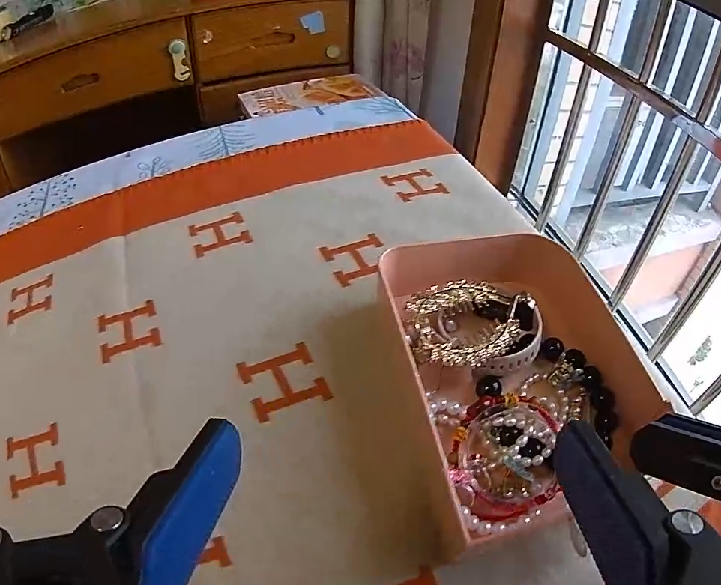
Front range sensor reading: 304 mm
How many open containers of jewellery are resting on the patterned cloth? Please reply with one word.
One
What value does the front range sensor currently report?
The front range sensor reports 304 mm.
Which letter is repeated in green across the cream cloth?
The letter H, in orange.
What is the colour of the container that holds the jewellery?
The container that holds the jewellery is pink.
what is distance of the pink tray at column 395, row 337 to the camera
I'd say 249 millimetres.
